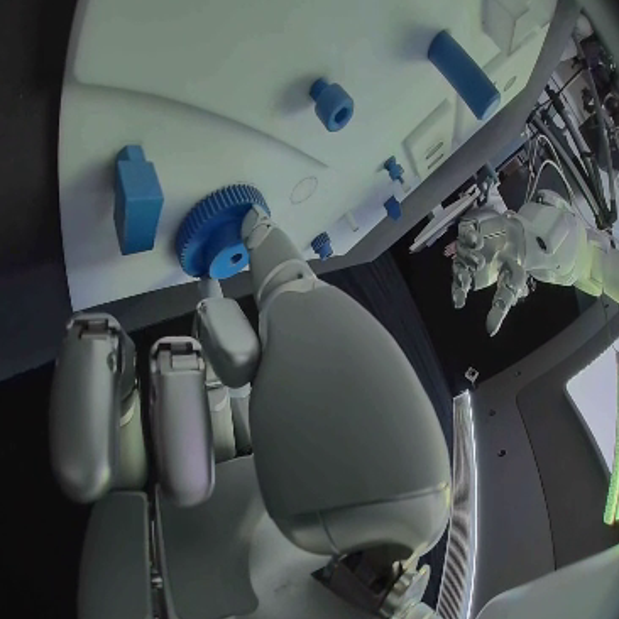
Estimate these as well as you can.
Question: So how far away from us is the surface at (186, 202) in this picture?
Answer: 9.5cm.

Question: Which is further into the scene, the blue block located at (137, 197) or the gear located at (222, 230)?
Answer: The gear.

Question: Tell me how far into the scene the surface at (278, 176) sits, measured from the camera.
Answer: 12.5cm.

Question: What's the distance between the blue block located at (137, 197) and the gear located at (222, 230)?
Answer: 6.1cm.

